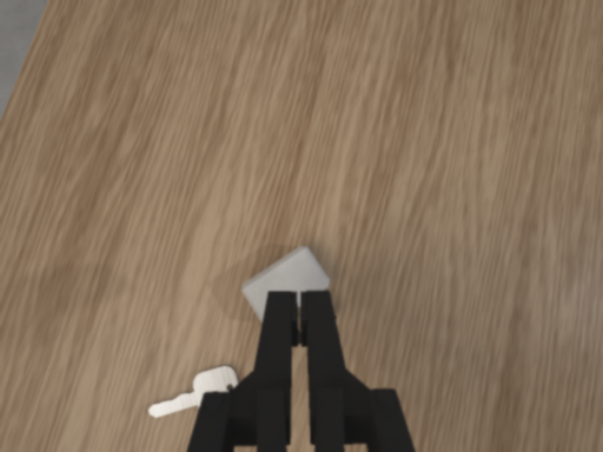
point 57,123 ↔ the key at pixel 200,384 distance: 18.8 centimetres
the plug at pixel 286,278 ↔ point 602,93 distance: 23.6 centimetres
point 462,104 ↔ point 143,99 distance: 20.7 centimetres
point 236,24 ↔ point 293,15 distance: 3.9 centimetres
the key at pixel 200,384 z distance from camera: 18.6 centimetres
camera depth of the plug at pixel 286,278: 18.2 centimetres
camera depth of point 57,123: 21.2 centimetres
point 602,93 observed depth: 21.2 centimetres
